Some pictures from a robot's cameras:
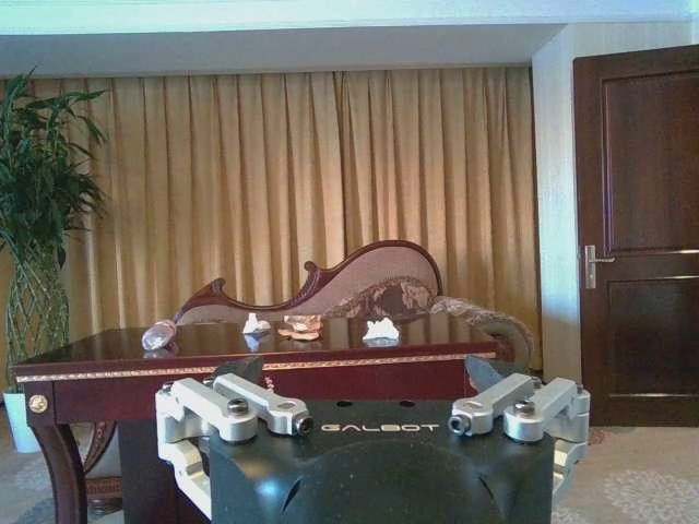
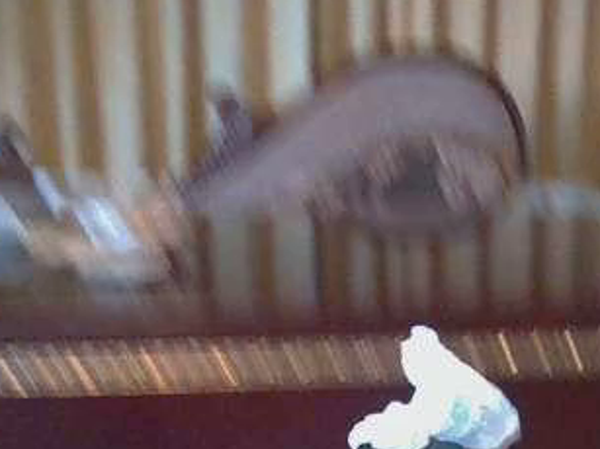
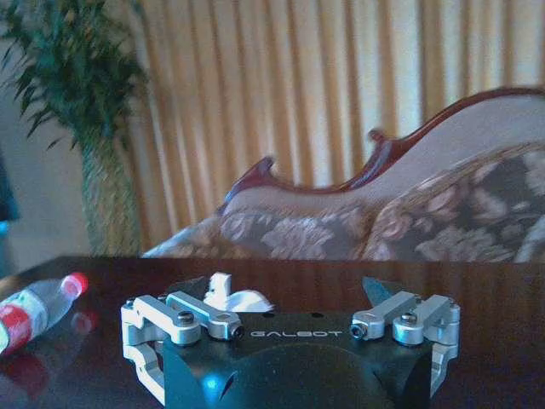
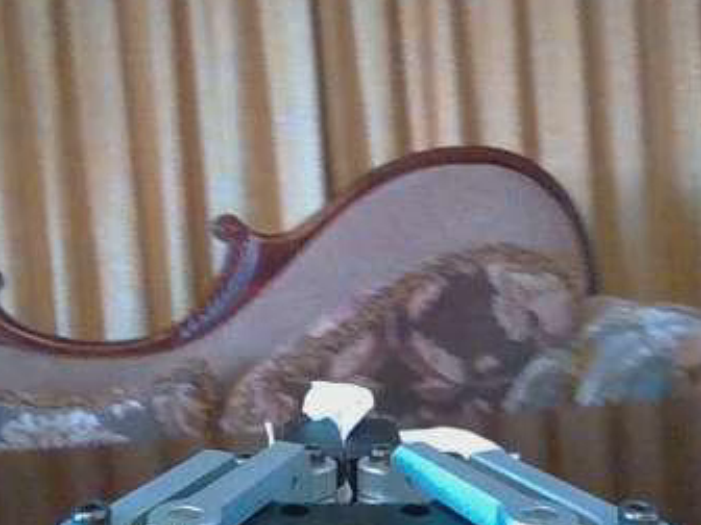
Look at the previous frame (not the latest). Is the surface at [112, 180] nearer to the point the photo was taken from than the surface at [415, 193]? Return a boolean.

false

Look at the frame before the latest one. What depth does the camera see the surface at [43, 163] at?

2.49 m

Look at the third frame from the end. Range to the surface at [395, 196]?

1.79 m

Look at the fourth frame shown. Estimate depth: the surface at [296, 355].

1.60 m

